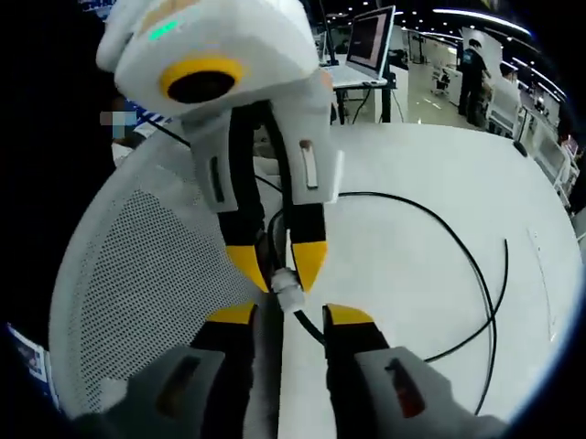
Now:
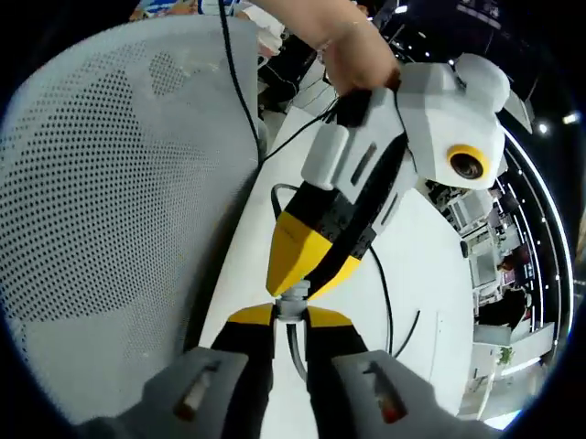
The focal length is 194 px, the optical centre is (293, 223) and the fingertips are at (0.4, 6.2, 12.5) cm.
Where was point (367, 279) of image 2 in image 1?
[431, 237]
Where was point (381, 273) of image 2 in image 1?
[444, 225]
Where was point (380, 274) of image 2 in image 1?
[444, 226]
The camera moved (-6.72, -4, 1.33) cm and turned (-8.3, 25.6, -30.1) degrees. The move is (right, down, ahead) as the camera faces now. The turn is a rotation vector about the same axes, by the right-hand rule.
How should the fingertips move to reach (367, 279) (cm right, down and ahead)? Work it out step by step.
In image 1: (431, 237)
Lens distortion: too large to triangulate
Estimated depth ≈ 31.3 cm
Right of the camera ≈ 13.1 cm
Down from the camera ≈ 9.9 cm
From the fingertips = (right, down, depth) − fingertips = (13.1, 9.9, 31.3) − (0.4, 6.2, 12.5) = (12.7, 3.7, 18.8) cm
Would the fingertips close on that exact spot? no
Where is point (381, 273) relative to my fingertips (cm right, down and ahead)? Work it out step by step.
In image 1: (444, 225)
Lens distortion: too large to triangulate
Estimated depth ≈ 33.5 cm
Right of the camera ≈ 16.9 cm
Down from the camera ≈ 9.8 cm
From the fingertips = (right, down, depth) − fingertips = (16.9, 9.8, 33.5) − (0.4, 6.2, 12.5) = (16.5, 3.6, 21.0) cm
Would the fingertips close on that exact spot? no
